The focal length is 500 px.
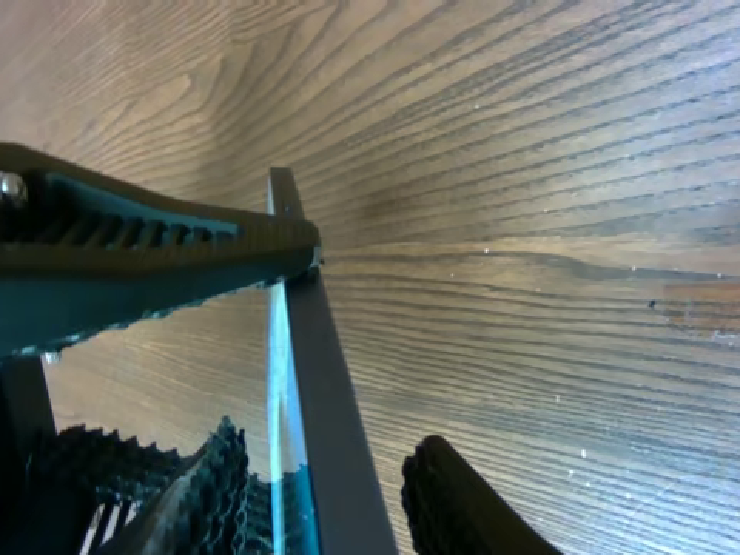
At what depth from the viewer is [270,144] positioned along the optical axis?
282 millimetres

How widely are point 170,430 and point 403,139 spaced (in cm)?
30.8

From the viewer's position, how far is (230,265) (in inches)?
3.56

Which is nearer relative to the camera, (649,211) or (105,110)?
(649,211)

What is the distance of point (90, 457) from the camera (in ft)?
0.488

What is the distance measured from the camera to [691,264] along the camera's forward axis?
0.170 meters

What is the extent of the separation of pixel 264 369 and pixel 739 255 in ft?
0.802

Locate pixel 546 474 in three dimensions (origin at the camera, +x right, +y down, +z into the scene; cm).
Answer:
(7.2, 8.1, 21.0)

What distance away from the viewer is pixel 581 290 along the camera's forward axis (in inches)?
7.55

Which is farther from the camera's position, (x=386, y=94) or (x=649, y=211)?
(x=386, y=94)

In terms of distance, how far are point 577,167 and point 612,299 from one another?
1.96 inches

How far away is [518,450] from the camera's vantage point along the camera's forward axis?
8.49 inches

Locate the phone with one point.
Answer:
[313, 403]

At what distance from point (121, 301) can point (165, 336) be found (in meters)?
0.322

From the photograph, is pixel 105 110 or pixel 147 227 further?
pixel 105 110

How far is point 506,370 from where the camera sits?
21.4 centimetres

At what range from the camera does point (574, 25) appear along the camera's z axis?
181mm

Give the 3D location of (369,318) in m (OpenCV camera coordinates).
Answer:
(-0.001, 0.021, 0.256)
